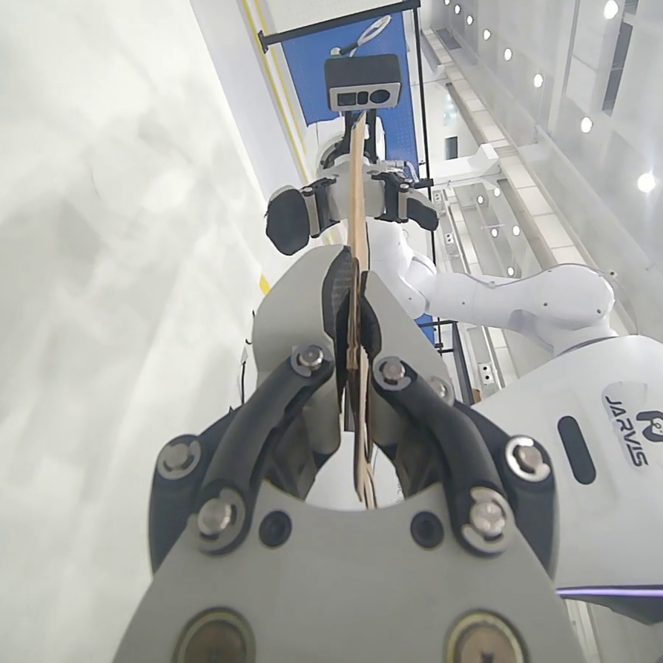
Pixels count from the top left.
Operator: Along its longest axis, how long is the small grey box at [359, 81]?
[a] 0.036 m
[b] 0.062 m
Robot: [b]
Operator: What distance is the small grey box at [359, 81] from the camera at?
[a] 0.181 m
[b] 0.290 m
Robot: [b]
